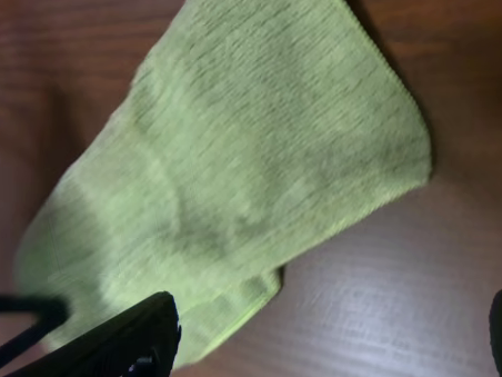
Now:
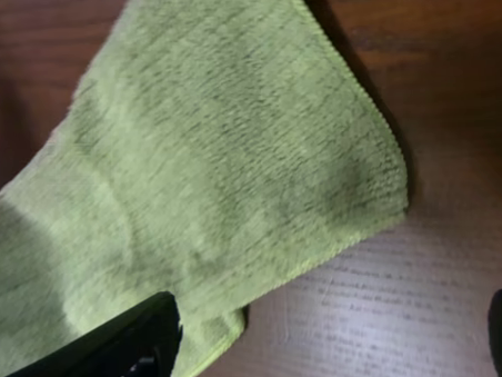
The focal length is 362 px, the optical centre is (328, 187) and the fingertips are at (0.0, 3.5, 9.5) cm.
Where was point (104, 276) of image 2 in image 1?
[154, 242]
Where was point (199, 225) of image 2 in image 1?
[245, 192]
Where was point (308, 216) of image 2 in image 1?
[345, 180]
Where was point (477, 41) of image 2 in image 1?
[492, 32]
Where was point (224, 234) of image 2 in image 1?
[268, 199]
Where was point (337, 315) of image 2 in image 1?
[365, 271]
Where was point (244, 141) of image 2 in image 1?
[288, 119]
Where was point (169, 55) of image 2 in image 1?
[223, 44]
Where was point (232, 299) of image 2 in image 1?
[274, 256]
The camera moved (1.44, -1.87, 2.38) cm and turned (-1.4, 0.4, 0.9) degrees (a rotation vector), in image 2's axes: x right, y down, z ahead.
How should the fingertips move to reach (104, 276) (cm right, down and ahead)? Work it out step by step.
Same point in image 1: (154, 242)
Lens distortion: small
Without the rotation = (154, 242) rotated by (1.4, -0.4, -0.9) degrees = (152, 236)
Disparity in x = 152 - 104 = 48 px
Pixels from centre = 152 - 328 = -176 px
Depth = (focal length * move right - pixels from centre * move ahead) / disparity = (362 * 1.44 - (-176) * 2.38) / 48 = (521.28 - (-418.88)) / 48 = 940.16 / 48 = 19.6 cm
Right of the camera ~ -12.3 cm
Down from the camera ~ 4.9 cm
From the fingertips = (right, down, depth) - fingertips = (-12.3, 4.9, 19.6) - (0.0, 3.5, 9.5) = (-12.3, 1.4, 10.1) cm
Is that point where the fingertips would close? no
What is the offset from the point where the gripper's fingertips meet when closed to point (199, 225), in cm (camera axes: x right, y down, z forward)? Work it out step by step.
Same point in image 1: (245, 192)
Lens distortion: small
Without the rotation = (245, 192) rotated by (1.4, -0.4, -0.9) degrees = (242, 184)
Disparity in x = 242 - 199 = 43 px
Pixels from centre = 242 - 328 = -86 px
Depth = (focal length * move right - pixels from centre * move ahead) / disparity = (362 * 1.44 - (-86) * 2.38) / 43 = (521.28 - (-204.68)) / 43 = 725.96 / 43 = 16.9 cm
Right of the camera = (x - centre x) * depth / focal length = (199 - 328) * 16.9 / 362 = -6.0 cm
Down from the camera = (y - centre y) * depth / focal length = (225 - 187) * 16.9 / 362 = 1.8 cm
From the fingertips = (right, down, depth) - fingertips = (-6.0, 1.8, 16.9) - (0.0, 3.5, 9.5) = (-6.0, -1.7, 7.4) cm
Is that point where the fingertips would close? no
